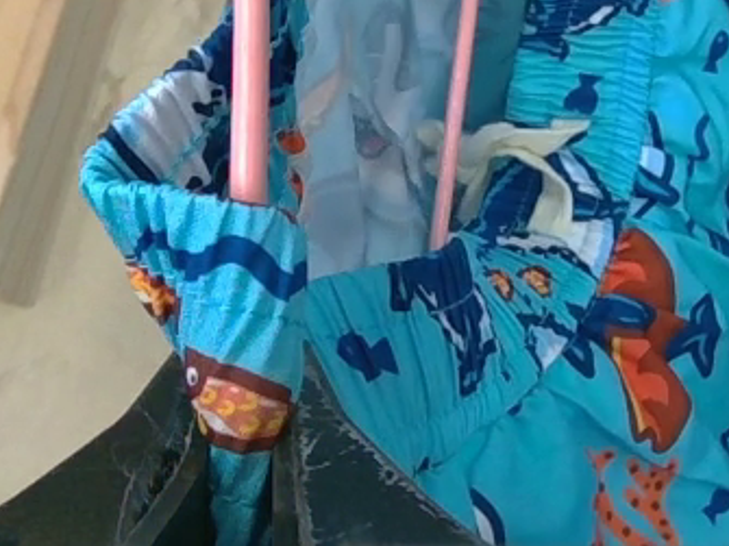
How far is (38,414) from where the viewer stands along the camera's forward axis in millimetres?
465

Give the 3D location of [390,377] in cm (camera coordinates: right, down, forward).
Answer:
(0.4, 1.8, 17.0)

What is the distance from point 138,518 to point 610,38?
20.3 cm

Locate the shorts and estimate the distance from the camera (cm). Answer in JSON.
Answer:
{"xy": [584, 218], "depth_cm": 24.1}

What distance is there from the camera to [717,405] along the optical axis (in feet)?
0.805

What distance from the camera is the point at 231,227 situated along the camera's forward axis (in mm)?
100

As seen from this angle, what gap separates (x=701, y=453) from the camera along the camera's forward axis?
0.787 ft

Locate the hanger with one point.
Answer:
(246, 3)

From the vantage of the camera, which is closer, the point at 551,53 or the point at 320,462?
the point at 320,462

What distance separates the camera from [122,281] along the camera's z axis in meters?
0.473

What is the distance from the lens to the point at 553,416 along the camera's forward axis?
0.713 feet

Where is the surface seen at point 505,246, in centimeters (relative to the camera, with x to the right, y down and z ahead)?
(3.3, -0.7, 22.7)

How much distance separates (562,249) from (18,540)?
184 mm

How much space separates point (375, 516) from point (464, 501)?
110mm

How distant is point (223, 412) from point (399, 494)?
25 mm

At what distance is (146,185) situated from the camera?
103mm

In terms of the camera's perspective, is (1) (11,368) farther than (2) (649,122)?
Yes

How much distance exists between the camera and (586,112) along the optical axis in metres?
0.245

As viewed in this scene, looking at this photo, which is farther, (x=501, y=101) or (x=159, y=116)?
(x=501, y=101)
